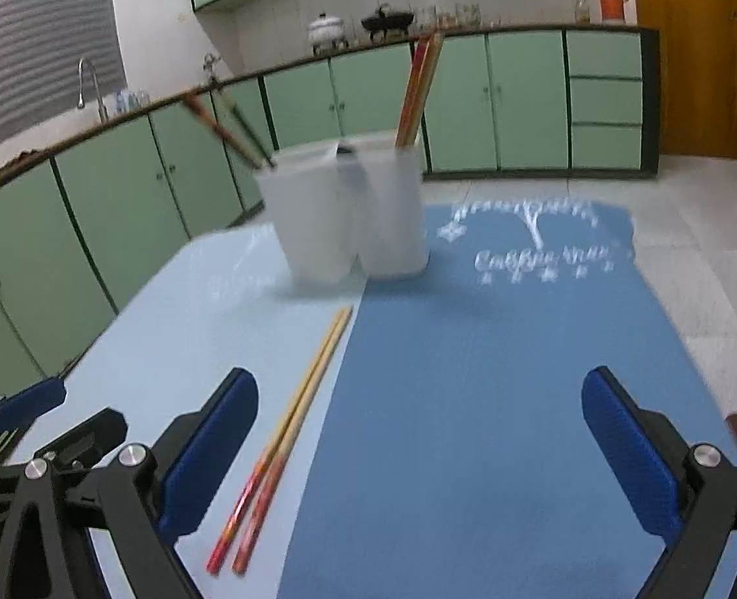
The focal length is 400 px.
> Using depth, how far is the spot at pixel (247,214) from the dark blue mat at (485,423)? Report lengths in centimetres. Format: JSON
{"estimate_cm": 210.2}
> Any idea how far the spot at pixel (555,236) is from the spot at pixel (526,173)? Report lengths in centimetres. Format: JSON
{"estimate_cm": 167.5}
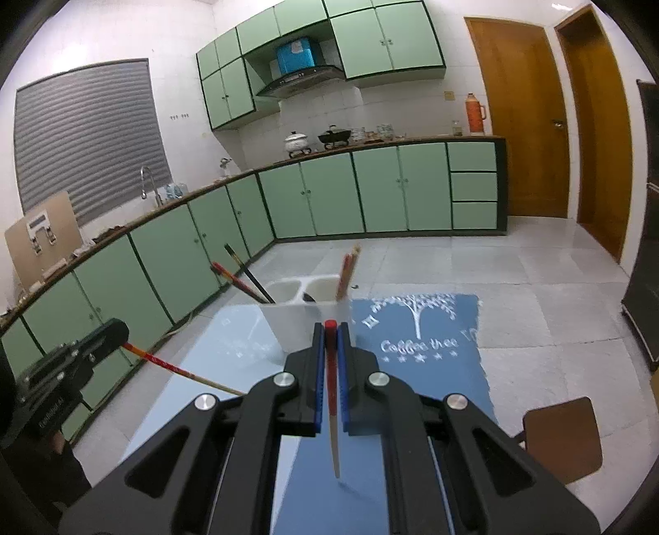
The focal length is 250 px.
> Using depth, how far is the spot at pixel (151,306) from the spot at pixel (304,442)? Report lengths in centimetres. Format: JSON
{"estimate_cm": 149.6}
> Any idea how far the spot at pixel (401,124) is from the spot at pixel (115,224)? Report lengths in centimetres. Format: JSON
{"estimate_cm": 260.0}
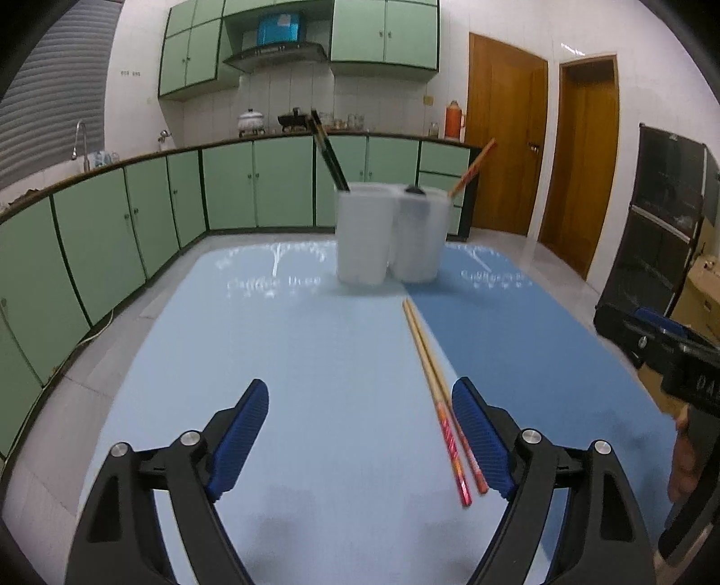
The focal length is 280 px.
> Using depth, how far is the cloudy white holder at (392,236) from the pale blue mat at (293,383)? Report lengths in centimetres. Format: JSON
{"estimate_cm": 21.8}
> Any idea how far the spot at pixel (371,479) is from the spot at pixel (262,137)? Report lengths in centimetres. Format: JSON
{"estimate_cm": 212.3}
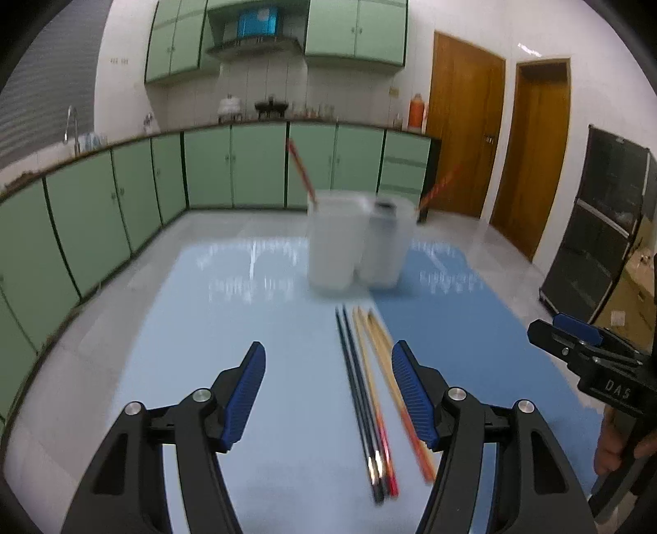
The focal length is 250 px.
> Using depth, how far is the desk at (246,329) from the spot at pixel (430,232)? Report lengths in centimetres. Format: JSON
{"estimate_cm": 198.2}
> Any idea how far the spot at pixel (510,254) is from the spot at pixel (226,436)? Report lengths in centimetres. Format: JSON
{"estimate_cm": 242.6}
